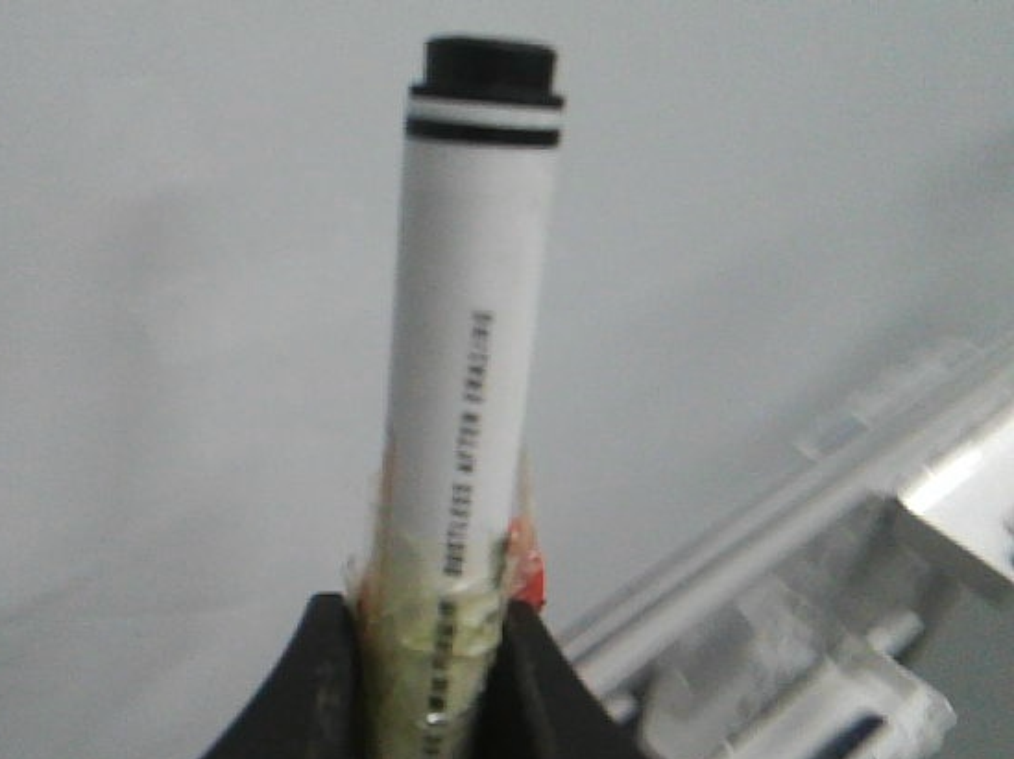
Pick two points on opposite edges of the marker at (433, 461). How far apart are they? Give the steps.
True size ≈ 1.3 cm
Endpoints: (385, 457), (515, 470)
Size in the image = √((515 - 385)² + (470 - 457)²) = 131 px
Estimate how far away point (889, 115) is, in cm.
25.5
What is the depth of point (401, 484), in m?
0.090
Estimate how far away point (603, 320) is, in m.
0.220
